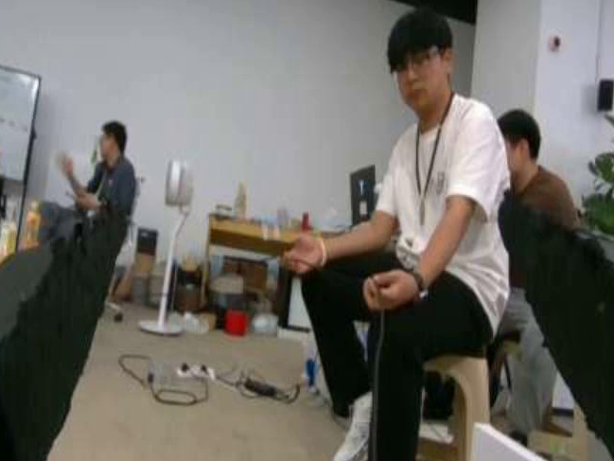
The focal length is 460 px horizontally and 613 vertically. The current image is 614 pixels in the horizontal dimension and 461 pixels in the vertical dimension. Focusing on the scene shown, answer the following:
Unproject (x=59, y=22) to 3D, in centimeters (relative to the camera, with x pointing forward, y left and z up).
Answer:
(491.2, 275.9, 174.7)

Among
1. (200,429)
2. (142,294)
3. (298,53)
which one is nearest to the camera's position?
(200,429)

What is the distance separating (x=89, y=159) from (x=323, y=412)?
3.79 metres

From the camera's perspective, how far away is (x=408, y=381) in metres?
1.21

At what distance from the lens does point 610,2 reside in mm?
4311

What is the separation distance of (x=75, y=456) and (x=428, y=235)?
4.124 ft

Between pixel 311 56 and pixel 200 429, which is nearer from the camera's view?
pixel 200 429

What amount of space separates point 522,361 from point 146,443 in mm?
1523

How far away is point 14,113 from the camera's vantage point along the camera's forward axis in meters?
4.71

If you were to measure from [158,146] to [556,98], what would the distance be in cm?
400.7

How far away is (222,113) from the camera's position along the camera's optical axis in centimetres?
528.2

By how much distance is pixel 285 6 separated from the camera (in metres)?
5.47

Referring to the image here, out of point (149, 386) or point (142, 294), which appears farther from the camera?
point (142, 294)

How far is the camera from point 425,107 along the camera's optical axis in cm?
144.4

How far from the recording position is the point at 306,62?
5506 mm

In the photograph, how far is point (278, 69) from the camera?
17.820 feet

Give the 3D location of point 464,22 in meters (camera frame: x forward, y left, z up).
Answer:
(5.972, -2.029, 2.017)

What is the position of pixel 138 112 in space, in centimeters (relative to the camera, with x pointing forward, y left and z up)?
(508.1, 190.3, 101.4)

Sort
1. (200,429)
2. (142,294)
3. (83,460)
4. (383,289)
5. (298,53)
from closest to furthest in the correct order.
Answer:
(383,289) < (83,460) < (200,429) < (142,294) < (298,53)

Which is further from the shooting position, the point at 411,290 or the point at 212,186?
the point at 212,186

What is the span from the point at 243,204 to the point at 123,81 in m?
1.91

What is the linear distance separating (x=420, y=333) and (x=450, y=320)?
0.11 metres

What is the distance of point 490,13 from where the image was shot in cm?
490.3
